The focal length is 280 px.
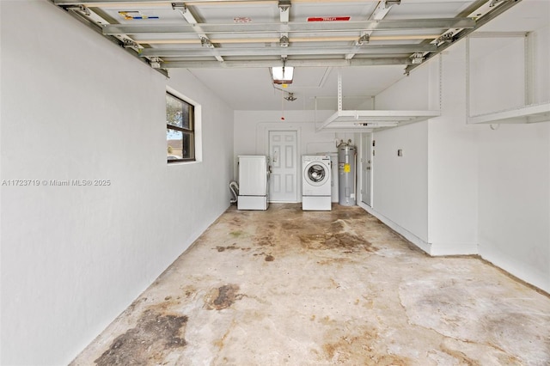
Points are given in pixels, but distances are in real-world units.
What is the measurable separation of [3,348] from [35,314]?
7.6 inches

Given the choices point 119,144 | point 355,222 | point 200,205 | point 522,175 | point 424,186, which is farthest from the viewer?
point 355,222

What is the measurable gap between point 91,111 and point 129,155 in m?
0.55

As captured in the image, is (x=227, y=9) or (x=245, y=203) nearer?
(x=227, y=9)

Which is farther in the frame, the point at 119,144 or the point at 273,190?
the point at 273,190

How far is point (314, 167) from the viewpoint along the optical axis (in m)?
6.61

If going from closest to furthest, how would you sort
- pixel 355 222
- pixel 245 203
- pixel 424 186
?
pixel 424 186 → pixel 355 222 → pixel 245 203

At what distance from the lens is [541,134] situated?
257 centimetres

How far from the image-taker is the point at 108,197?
215cm

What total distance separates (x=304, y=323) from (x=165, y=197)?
2.01 metres

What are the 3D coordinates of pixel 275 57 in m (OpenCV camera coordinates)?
(0.00, -1.27, 2.80)

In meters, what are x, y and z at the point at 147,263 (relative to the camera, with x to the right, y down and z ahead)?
(-1.26, 0.79, 2.73)

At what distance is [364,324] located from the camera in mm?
2111

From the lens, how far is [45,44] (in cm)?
159

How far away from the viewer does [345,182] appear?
6.99 metres

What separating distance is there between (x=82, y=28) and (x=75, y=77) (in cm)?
38

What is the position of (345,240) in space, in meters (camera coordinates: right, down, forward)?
(1.07, 0.87, 4.22)

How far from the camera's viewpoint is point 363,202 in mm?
6621

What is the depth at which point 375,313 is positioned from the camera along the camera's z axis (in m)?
2.26

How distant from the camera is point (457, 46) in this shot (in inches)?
113

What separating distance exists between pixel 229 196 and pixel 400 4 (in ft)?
17.9

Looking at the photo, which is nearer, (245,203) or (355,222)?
(355,222)

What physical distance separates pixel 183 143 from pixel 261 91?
176 centimetres
